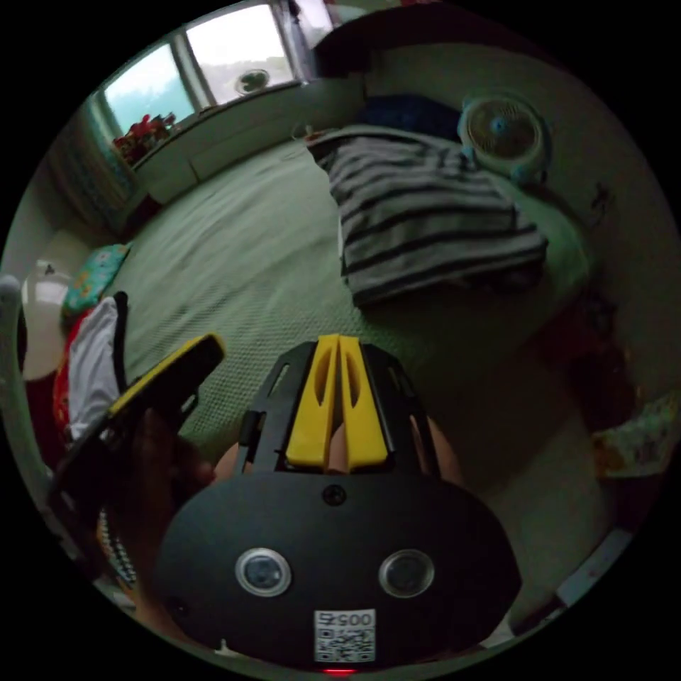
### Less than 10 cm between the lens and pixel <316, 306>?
No.

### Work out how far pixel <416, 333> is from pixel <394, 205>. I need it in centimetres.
Roughly 16.9 cm.

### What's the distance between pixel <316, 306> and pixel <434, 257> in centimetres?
I get 17.2 cm.

